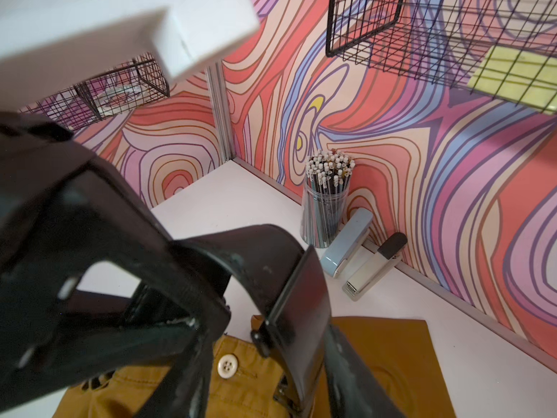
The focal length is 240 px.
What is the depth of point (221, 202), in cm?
63.9
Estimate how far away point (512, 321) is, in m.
0.42
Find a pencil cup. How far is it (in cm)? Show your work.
Position in the image: (324, 206)
Opposite edges: (302, 212), (341, 218)
Size in the image = √((341 - 302)² + (218 - 212)²) = 39 px
Real size ≈ 7.7 cm
Distance = focal length × real size / size in the image = 240 × 7.7 / 39 = 47.4 cm
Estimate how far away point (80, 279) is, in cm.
6.8
